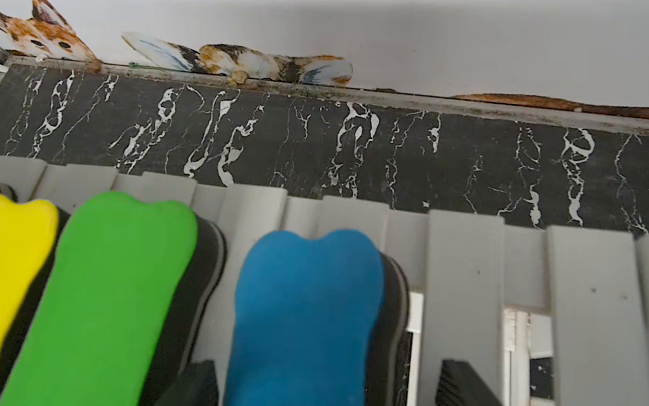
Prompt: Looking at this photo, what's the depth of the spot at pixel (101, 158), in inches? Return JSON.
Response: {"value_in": 20.0}

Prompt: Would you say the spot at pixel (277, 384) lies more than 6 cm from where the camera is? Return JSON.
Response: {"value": true}

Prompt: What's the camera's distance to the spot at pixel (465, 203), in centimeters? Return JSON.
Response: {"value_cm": 40.4}

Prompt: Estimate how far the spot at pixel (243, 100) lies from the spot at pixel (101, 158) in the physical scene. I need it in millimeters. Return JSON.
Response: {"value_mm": 184}

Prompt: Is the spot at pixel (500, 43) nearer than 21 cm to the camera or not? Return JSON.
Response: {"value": false}

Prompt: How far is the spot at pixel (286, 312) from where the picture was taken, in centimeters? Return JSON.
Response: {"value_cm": 9.3}

